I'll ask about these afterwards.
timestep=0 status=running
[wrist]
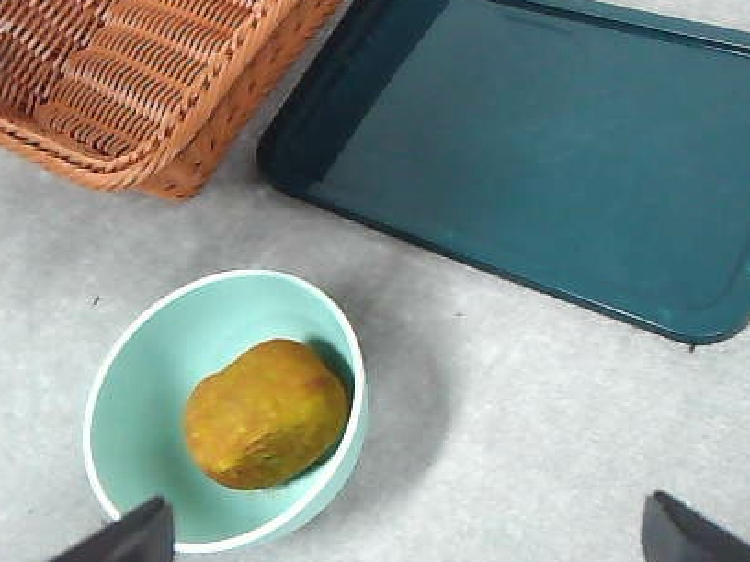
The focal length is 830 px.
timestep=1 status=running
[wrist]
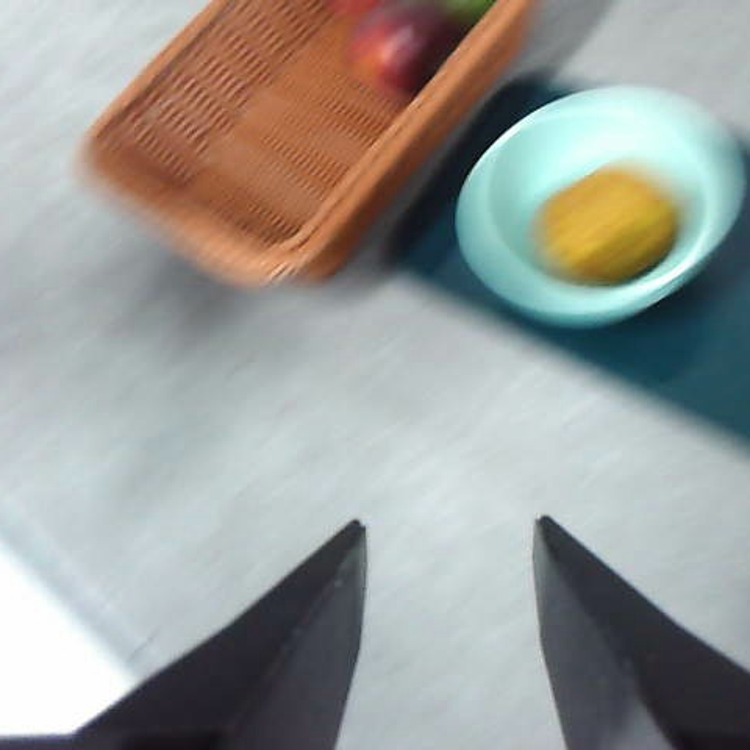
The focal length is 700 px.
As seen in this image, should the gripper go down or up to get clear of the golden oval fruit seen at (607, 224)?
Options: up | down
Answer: down
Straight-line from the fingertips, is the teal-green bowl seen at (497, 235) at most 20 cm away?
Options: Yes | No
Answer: No
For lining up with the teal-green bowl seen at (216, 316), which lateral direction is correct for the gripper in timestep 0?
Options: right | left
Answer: left
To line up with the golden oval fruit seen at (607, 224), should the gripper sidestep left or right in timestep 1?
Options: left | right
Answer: right
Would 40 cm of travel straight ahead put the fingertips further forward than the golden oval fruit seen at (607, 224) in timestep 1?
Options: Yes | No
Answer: Yes
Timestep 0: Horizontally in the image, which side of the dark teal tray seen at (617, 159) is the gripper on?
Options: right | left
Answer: left
